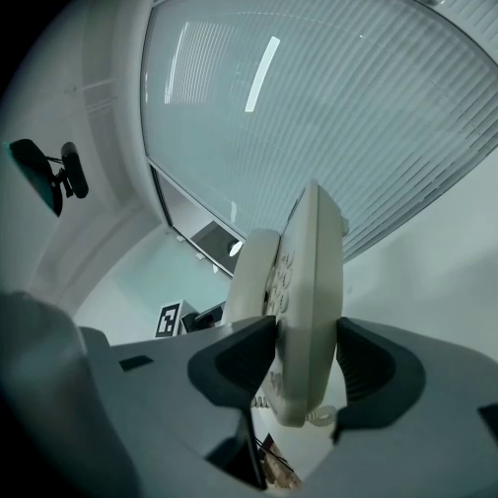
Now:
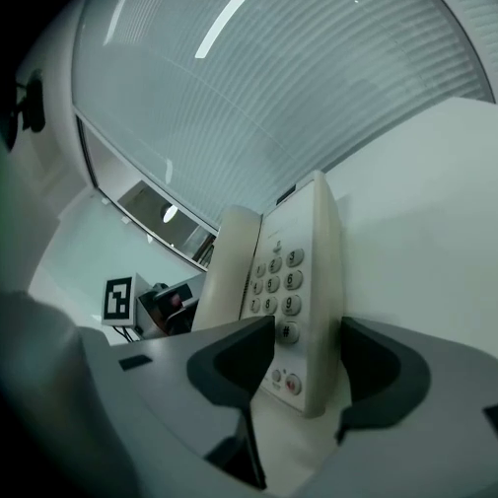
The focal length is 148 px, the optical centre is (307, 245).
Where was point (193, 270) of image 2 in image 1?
hidden
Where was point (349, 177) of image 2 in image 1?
[431, 236]
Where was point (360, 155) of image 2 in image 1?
[435, 210]
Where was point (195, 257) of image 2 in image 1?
hidden
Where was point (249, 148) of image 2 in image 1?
hidden
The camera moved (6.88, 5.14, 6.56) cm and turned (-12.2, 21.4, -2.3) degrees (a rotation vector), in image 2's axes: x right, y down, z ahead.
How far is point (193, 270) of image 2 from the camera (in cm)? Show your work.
In image 1: hidden, so can't triangulate
Depth by eye ≈ 118.0 cm
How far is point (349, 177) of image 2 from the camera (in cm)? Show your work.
In image 1: (431, 236)
Lens distortion: too large to triangulate
Depth by eye ≈ 24.9 cm
